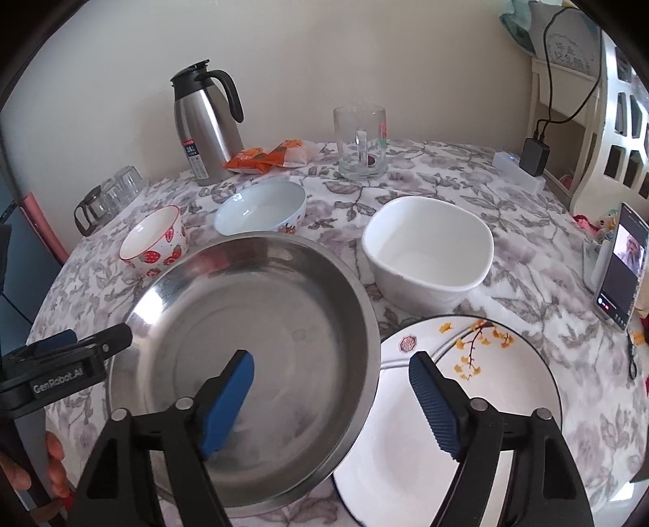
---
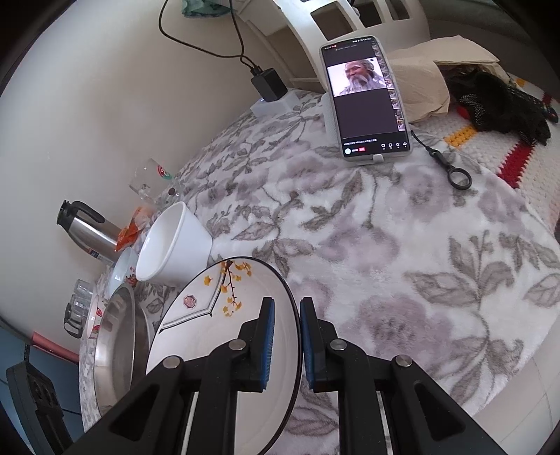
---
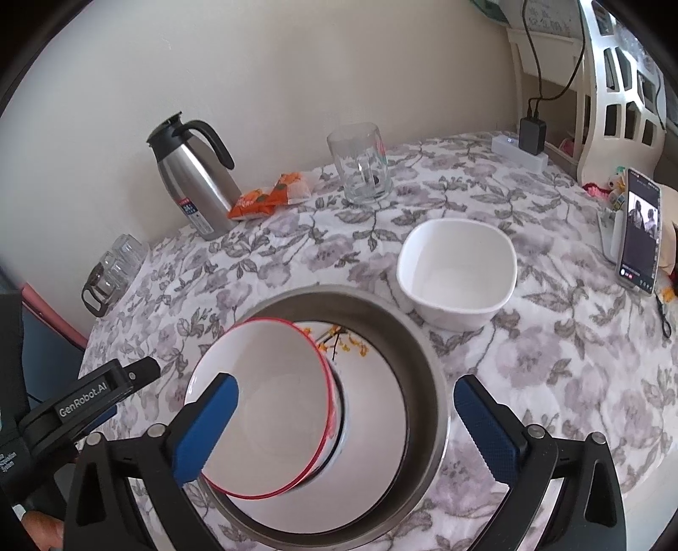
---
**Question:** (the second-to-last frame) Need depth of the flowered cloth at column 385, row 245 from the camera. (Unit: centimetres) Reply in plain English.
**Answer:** The picture puts the flowered cloth at column 385, row 245 at a depth of 15.2 centimetres.

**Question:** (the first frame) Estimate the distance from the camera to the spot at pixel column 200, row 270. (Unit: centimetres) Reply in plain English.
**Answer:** From the lens, the spot at pixel column 200, row 270 is about 22.6 centimetres away.

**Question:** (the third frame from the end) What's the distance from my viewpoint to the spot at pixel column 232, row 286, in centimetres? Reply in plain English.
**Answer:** The camera is separated from the spot at pixel column 232, row 286 by 22.6 centimetres.

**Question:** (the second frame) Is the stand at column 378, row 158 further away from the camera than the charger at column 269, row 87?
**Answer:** No.

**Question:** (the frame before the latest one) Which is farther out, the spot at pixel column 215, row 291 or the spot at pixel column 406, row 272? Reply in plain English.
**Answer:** Between the spot at pixel column 215, row 291 and the spot at pixel column 406, row 272, the one lying at greater depth is the spot at pixel column 215, row 291.

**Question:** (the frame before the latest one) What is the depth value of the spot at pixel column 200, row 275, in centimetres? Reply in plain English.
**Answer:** The distance from the camera to the spot at pixel column 200, row 275 is 20.1 centimetres.

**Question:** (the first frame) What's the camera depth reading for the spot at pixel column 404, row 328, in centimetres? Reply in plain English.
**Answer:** The spot at pixel column 404, row 328 appears at a camera distance of 17.7 centimetres.

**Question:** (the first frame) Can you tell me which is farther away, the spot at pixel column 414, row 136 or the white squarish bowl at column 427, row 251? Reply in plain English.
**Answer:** Seen from the camera, of the spot at pixel column 414, row 136 and the white squarish bowl at column 427, row 251 the further one is the spot at pixel column 414, row 136.

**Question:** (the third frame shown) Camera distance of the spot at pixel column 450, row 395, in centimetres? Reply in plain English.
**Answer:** The depth of the spot at pixel column 450, row 395 is 20.6 centimetres.

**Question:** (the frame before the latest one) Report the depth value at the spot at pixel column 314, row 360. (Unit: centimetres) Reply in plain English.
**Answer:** The spot at pixel column 314, row 360 appears at a camera distance of 7.2 centimetres.

